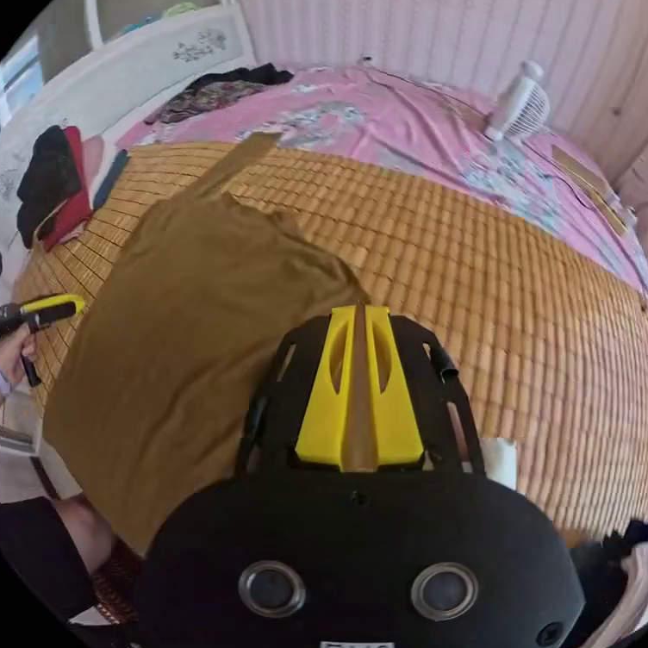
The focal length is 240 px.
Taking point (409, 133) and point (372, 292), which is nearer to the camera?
point (372, 292)

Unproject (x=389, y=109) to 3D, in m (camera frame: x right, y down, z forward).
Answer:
(0.203, -0.758, 0.622)

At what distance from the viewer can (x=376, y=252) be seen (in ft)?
1.249

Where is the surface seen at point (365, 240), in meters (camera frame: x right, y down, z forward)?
(0.069, -0.142, 0.392)

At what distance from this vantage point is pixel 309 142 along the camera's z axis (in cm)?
53.9

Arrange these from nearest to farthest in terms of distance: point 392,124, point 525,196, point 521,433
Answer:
point 521,433
point 525,196
point 392,124

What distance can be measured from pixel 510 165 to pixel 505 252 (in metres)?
0.412

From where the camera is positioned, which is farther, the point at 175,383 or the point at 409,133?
the point at 409,133

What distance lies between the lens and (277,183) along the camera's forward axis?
0.470 meters

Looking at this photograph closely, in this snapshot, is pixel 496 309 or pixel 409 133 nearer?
pixel 496 309

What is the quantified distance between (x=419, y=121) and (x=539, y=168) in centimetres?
45.0

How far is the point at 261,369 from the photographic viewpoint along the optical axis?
0.322m

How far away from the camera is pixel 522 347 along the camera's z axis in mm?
296

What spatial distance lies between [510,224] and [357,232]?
348 mm

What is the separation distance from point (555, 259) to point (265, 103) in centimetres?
109.8

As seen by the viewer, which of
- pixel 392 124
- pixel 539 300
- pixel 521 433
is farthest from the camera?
pixel 392 124

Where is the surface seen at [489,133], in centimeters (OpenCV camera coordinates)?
(54.3, -65.6, 53.6)

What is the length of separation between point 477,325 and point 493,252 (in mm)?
165

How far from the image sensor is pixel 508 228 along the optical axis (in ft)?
1.269

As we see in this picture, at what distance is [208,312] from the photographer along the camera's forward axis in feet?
1.190

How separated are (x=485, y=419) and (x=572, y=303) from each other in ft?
1.055

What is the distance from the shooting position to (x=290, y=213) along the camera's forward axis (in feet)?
1.413

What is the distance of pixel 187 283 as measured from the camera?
0.388 m
